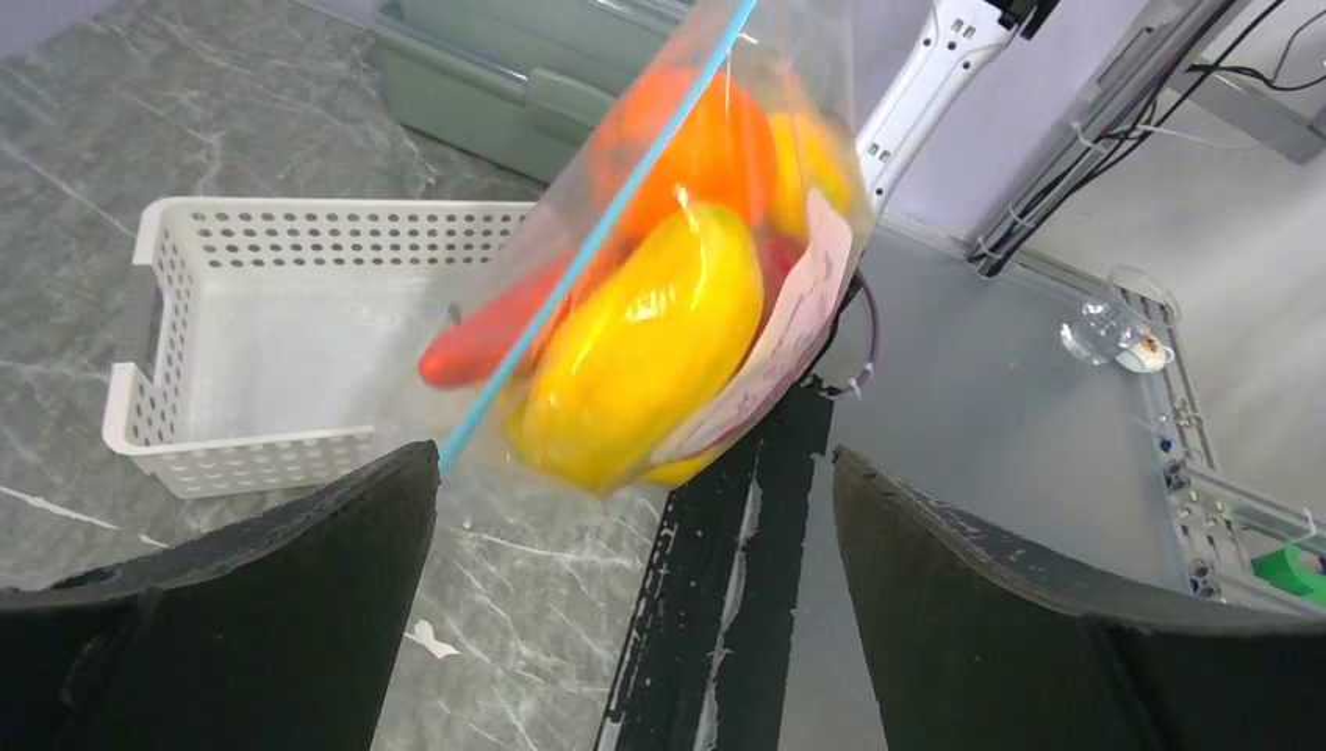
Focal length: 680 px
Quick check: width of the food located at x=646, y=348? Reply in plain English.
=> The physical width of the food located at x=646, y=348 comes out to 5.3 centimetres.
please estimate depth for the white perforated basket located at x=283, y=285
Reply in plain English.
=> The white perforated basket located at x=283, y=285 sits 55.0 centimetres from the camera.
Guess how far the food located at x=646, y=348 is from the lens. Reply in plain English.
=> The distance between the lens and the food located at x=646, y=348 is 22.0 centimetres.
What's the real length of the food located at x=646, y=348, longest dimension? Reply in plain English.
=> The estimate for the length of the food located at x=646, y=348 is 10.9 centimetres.
